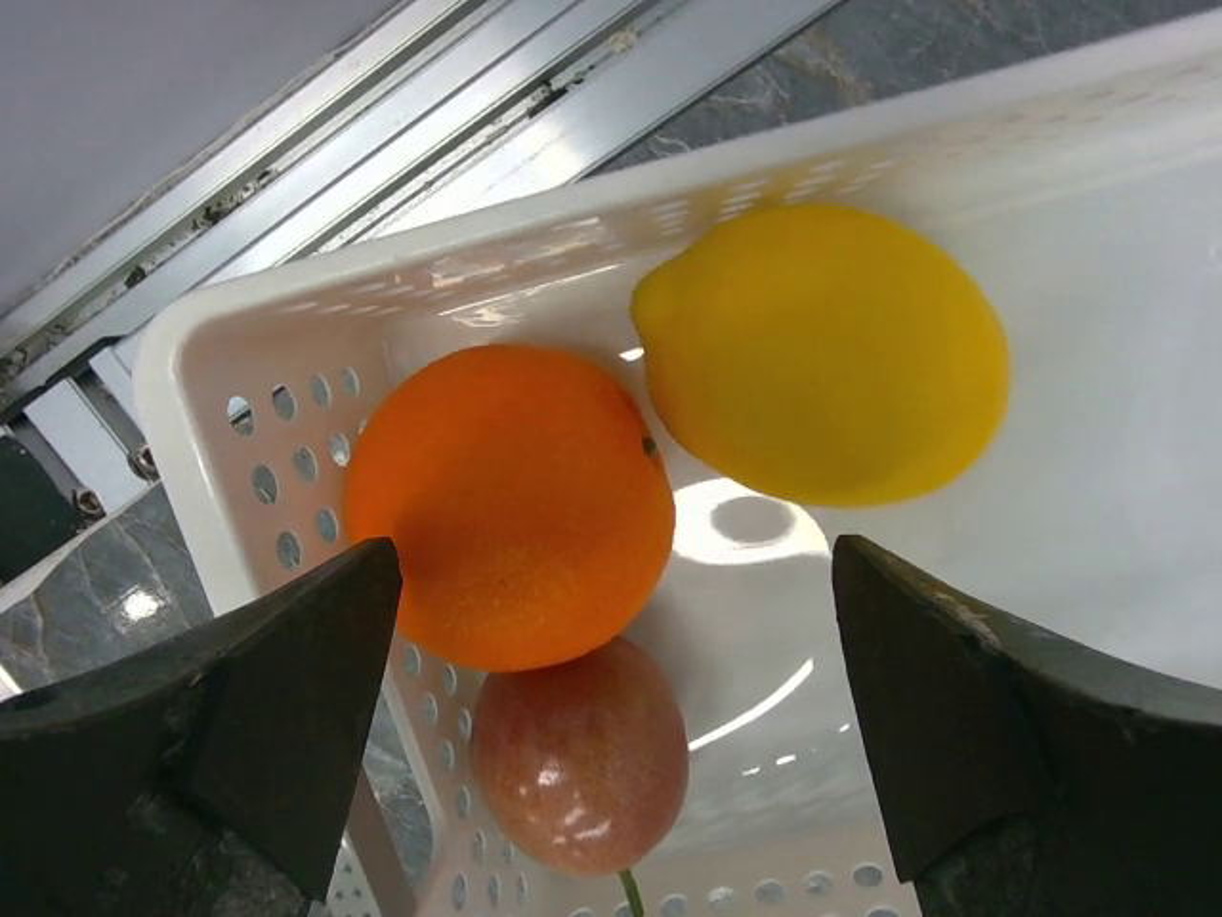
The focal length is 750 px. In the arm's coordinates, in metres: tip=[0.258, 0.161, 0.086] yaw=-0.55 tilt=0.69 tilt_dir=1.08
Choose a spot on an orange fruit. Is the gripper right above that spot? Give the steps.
Orange fruit: at (510, 476)
Where the gripper would land: (612, 542)
Gap right in the image ≈ -0.021 m
Gap up in the image ≈ 0.015 m
Image right, in the arm's axes = (cos(yaw), sin(yaw)) = (cos(-0.55), sin(-0.55)) = (0.853, -0.523)
Image up, in the arm's axes = (-sin(yaw), cos(yaw)) = (0.523, 0.853)
Move = gap right * image right + gap up * image up = -0.021 * (0.853, -0.523) + 0.015 * (0.523, 0.853) = (-0.010, 0.024) m
New position = tip + move = (0.258, 0.161) + (-0.010, 0.024) = (0.248, 0.185) m
Length of the move = sqrt((-0.010)^2 + 0.024^2) = 0.026 m
Lined up (within 0.02 m)? 0.026 >= 0.02, so no
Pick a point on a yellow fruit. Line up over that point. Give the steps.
Yellow fruit: at (829, 358)
Where the gripper would land: (612, 542)
Gap right in the image ≈ 0.045 m
Gap up in the image ≈ 0.038 m
Image right, in the arm's axes = (cos(yaw), sin(yaw)) = (cos(-0.55), sin(-0.55)) = (0.853, -0.523)
Image up, in the arm's axes = (-sin(yaw), cos(yaw)) = (0.523, 0.853)
Move = gap right * image right + gap up * image up = 0.045 * (0.853, -0.523) + 0.038 * (0.523, 0.853) = (0.058, 0.009) m
New position = tip + move = (0.258, 0.161) + (0.058, 0.009) = (0.316, 0.170) m
Length of the move = sqrt(0.058^2 + 0.009^2) = 0.059 m
Already lined up (within 0.02 m)? 0.059 >= 0.02, so no
